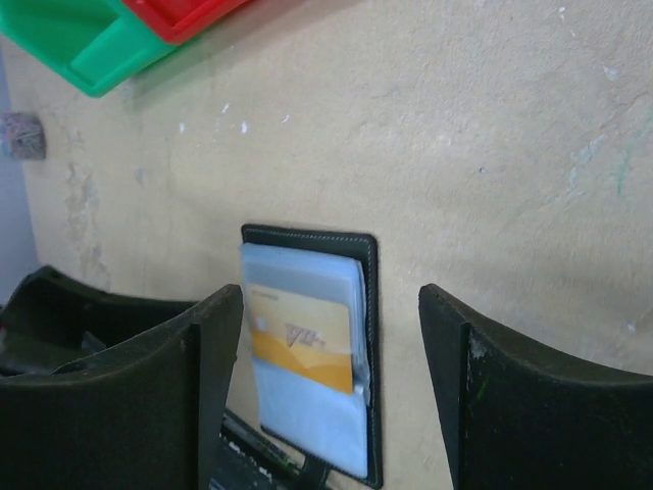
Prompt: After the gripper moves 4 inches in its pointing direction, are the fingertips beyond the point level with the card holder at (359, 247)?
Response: yes

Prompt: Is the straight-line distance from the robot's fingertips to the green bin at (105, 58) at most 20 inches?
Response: yes

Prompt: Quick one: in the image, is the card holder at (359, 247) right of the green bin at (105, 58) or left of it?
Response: right

